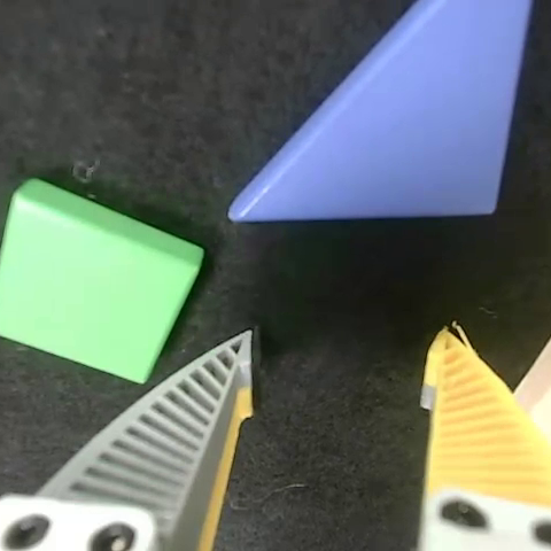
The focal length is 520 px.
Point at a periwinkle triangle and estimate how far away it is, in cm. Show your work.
Position in the image: (410, 131)
Endpoints: (378, 43), (383, 217)
Span in the image = sqrt((383 - 378)^2 + (217 - 43)^2) = 174 px
Real span: about 2.9 cm
Distance from the camera = focal length * real span / span in the image = 520 * 2.9 / 174 = 8.7 cm
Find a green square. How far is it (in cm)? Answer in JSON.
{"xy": [94, 279], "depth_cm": 10.2}
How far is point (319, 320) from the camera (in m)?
0.12
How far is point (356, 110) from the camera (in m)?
0.09
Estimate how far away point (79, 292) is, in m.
0.10
